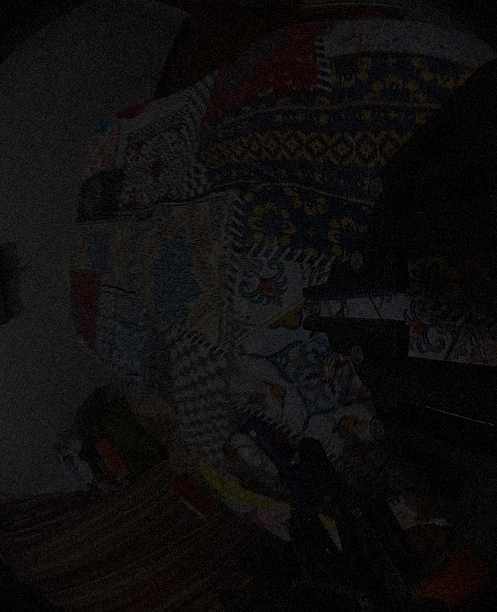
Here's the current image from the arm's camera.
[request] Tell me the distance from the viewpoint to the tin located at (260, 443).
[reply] Around 257 mm.
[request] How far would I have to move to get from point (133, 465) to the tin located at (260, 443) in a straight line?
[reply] Around 1580 mm.
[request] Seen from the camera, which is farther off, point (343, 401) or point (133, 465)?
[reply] Point (133, 465).
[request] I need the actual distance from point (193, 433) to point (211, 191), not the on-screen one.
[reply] Around 367 mm.
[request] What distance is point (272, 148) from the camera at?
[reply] Around 146 mm.
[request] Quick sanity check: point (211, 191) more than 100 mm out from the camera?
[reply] Yes.
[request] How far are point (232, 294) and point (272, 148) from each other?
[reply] Around 137 mm.
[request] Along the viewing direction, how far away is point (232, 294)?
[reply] Around 225 mm.
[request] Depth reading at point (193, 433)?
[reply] Around 360 mm.
